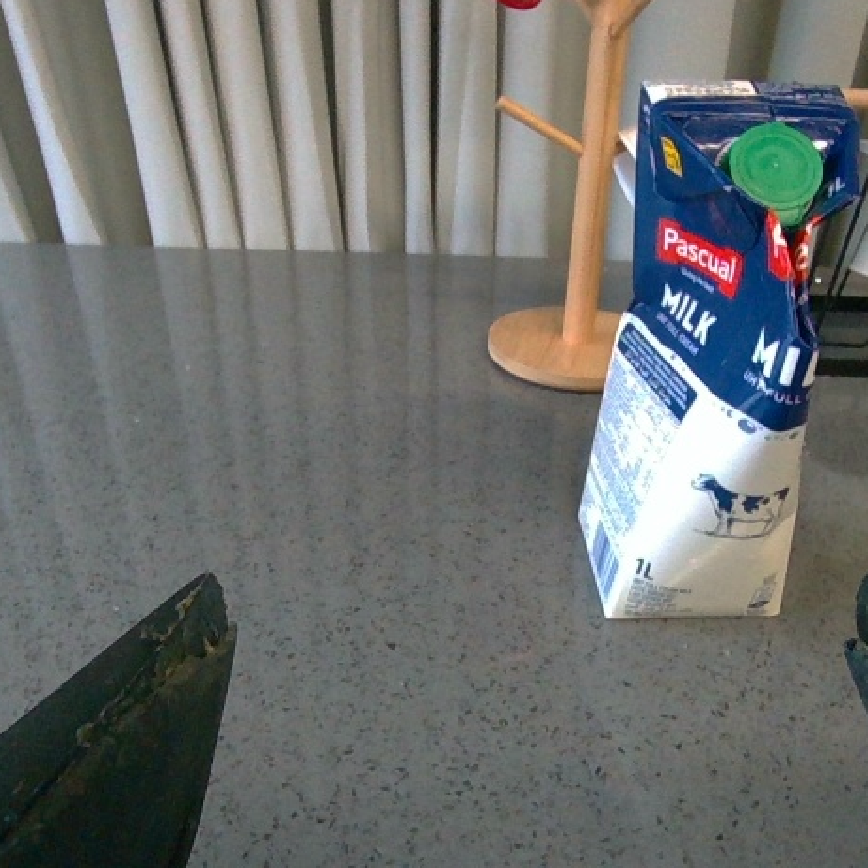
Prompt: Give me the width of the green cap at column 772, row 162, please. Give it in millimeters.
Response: roughly 30 mm

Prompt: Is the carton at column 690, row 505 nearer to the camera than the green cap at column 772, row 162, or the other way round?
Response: The green cap, I think.

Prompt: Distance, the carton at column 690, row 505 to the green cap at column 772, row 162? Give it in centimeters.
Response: My estimate is 11.9 cm.

